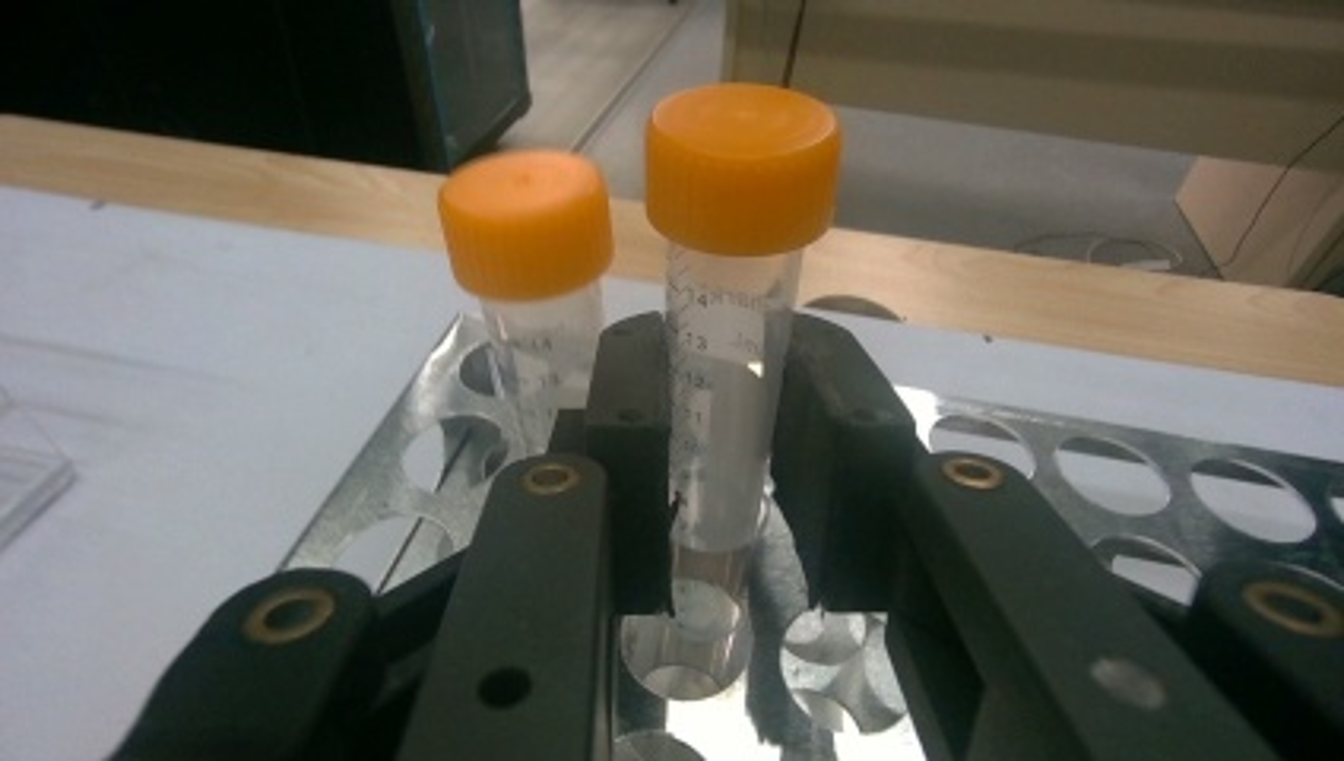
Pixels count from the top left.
Prompt: For a robot that picked up the orange cap at [743, 137], which way would it carry it to reach the orange-capped tube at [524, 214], left or right in the frame?
Response: left

Prompt: Hey, can you tell me if the orange cap at [743, 137] is narrower than 0.04 metres? Answer yes or no.
Response: yes

